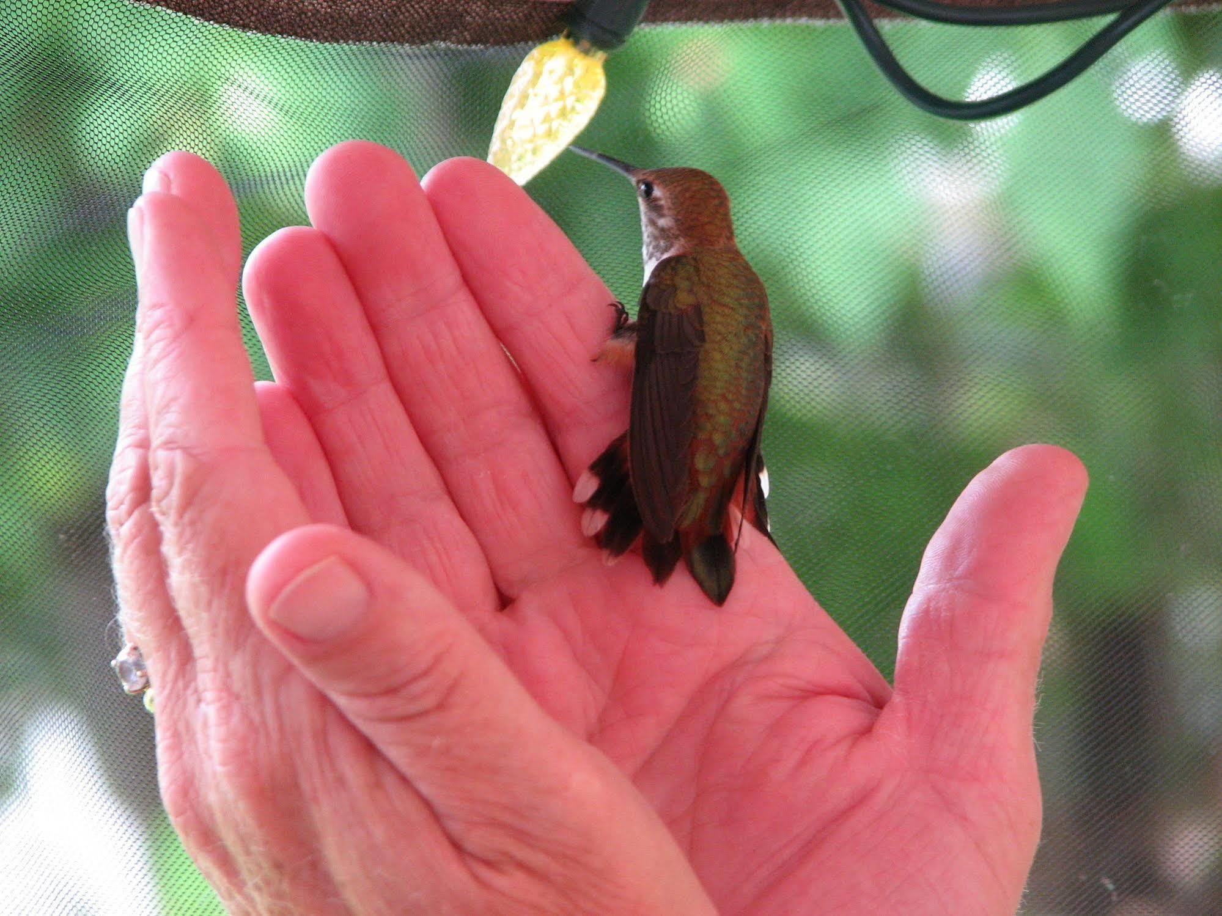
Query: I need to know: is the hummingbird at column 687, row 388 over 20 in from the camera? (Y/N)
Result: N.
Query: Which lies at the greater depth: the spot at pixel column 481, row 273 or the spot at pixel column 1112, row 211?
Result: The spot at pixel column 1112, row 211 is further away.
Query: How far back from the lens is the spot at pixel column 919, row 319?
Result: About 11.7 in.
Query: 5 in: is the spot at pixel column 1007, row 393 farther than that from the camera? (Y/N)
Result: Y.
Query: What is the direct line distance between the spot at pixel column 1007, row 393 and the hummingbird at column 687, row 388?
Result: About 3.1 in, straight-line.
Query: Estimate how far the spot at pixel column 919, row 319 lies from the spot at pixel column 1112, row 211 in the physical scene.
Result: Close to 1.6 in.
